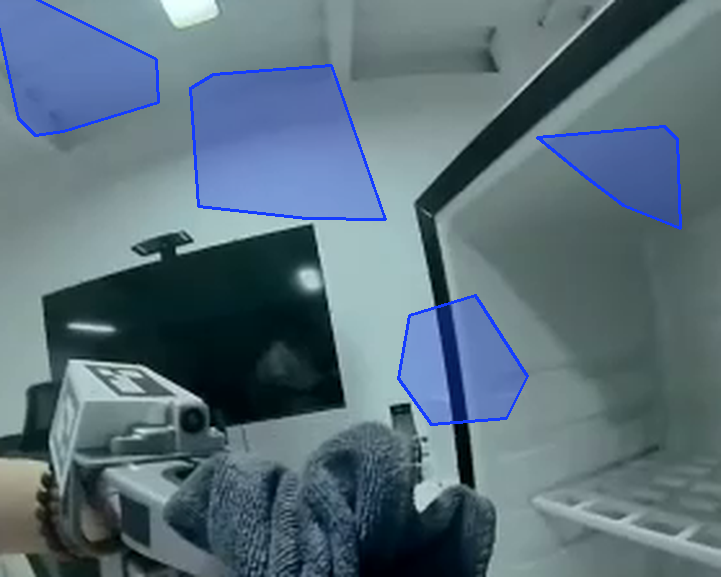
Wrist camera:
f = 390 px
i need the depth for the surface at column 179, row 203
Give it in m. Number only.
1.96
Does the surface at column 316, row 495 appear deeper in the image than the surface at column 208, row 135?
no
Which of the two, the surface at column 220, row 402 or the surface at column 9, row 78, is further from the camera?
surface at column 9, row 78
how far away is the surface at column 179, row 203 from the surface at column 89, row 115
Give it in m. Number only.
0.94
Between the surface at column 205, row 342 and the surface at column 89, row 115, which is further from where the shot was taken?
surface at column 89, row 115
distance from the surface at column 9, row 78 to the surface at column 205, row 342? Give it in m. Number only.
1.88
